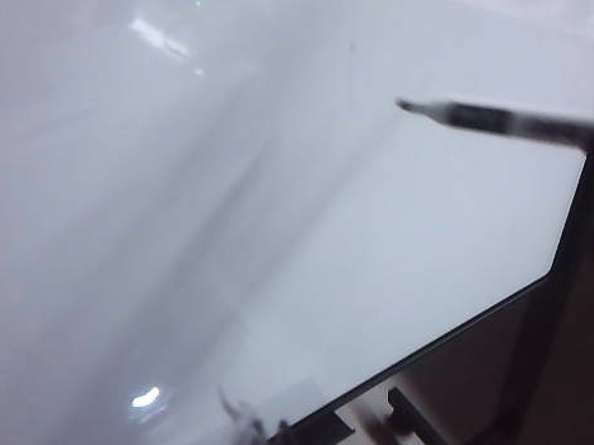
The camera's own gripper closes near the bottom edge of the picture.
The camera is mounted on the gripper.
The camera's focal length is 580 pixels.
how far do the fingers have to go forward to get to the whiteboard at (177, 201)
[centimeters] Something like 22.5 centimeters.
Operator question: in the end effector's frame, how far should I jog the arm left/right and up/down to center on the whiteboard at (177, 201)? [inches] Go 3.0 inches left and 2.9 inches down.
